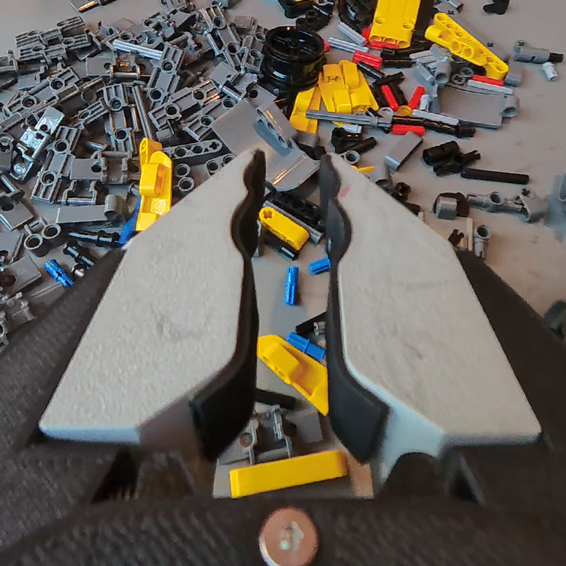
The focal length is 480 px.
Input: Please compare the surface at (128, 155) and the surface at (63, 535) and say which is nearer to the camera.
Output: The surface at (63, 535)
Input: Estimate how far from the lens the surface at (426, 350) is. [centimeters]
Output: ~7.7 centimeters
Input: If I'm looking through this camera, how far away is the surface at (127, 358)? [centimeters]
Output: ~7.7 centimeters
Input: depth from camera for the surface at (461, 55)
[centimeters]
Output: ~24.0 centimeters
